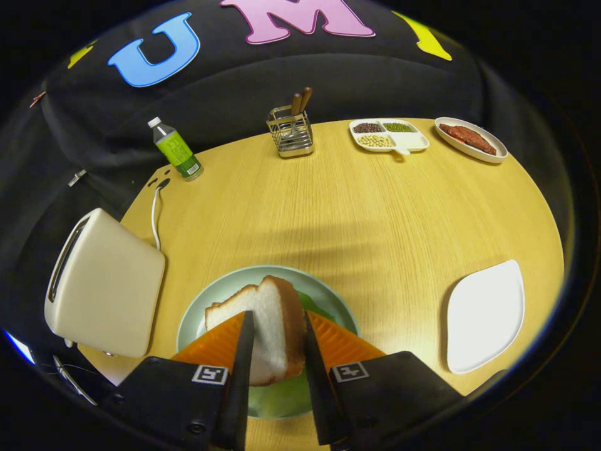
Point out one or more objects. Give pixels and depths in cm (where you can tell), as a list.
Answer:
- greens (315,305): 18.7 cm
- drink bottle (176,150): 39.6 cm
- green plate (221,289): 20.8 cm
- bread slice (271,319)
- toaster (104,292)
- wooden worktop (347,206): 28.8 cm

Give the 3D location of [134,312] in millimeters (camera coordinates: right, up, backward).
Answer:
(-220, -135, -184)

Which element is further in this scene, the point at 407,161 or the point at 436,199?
the point at 407,161

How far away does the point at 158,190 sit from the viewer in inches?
19.14

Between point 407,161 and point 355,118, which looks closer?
point 407,161

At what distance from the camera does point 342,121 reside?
0.508 metres

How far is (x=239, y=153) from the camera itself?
1.649 feet

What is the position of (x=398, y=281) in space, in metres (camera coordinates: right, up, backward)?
(0.109, -0.068, -0.199)

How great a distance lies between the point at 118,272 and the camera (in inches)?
7.08

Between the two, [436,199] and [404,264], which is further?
[436,199]

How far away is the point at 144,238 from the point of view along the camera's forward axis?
1.167ft

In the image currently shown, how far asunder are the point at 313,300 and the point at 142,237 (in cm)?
40.4

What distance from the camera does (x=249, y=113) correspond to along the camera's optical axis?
51.7 centimetres

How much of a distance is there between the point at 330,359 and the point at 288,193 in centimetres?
29.1

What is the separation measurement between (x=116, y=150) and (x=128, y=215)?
1.305 ft

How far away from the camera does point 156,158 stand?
2.023ft

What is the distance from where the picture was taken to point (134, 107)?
40.4 cm

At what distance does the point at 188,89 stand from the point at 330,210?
591 millimetres
